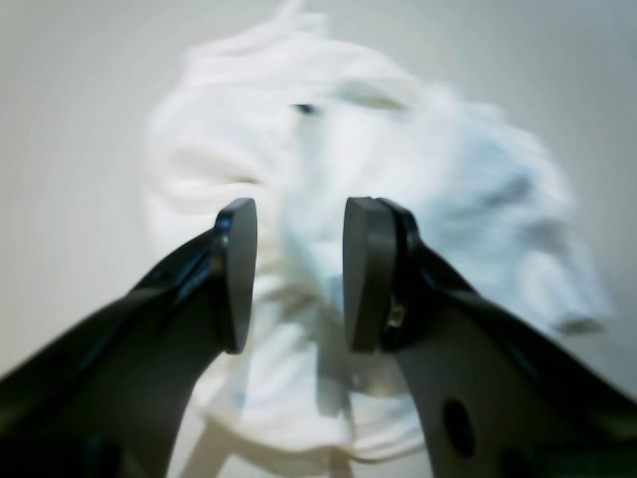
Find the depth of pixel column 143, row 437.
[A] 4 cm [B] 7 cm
B
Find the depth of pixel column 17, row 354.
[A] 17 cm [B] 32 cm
A
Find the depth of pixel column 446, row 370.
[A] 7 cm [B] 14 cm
A
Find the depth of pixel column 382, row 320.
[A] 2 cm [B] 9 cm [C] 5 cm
B
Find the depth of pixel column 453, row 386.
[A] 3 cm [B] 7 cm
B
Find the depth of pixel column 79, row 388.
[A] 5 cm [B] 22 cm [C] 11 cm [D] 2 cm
A
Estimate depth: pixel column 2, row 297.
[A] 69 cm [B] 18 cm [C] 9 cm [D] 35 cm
B
